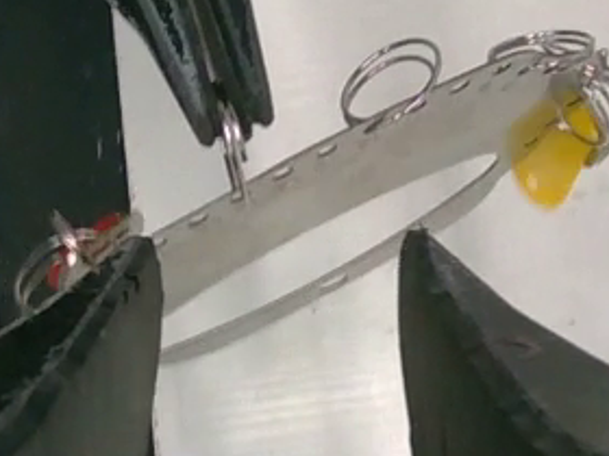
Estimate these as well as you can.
The depth gap between point (x=218, y=29) and the farther point (x=40, y=296) is 21.9 centimeters.
Point (x=112, y=161) lies at roughly 40.2 centimeters from the camera.
Straight-line distance, point (x=218, y=29) to point (x=38, y=70): 26.7 centimeters.
The camera depth at point (x=220, y=11) is 16.7 centimeters.
From the camera's viewpoint, the closer of point (x=238, y=96) and point (x=38, y=70) is point (x=238, y=96).
